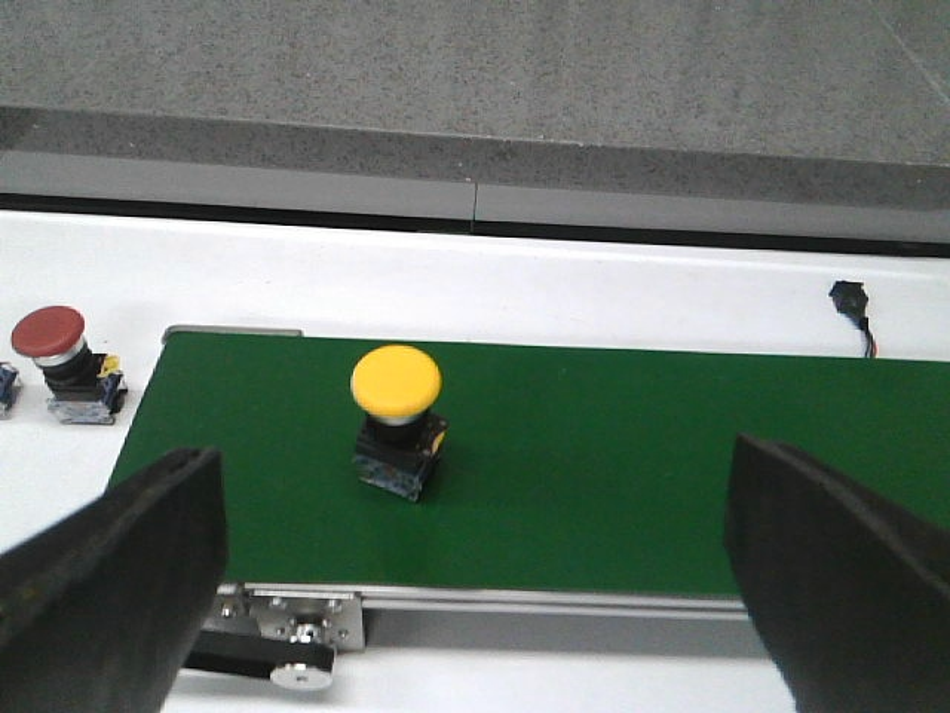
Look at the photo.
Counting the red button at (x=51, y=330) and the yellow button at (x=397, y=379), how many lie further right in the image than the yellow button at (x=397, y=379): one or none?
none

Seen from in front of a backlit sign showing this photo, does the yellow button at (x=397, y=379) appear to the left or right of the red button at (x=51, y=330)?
right

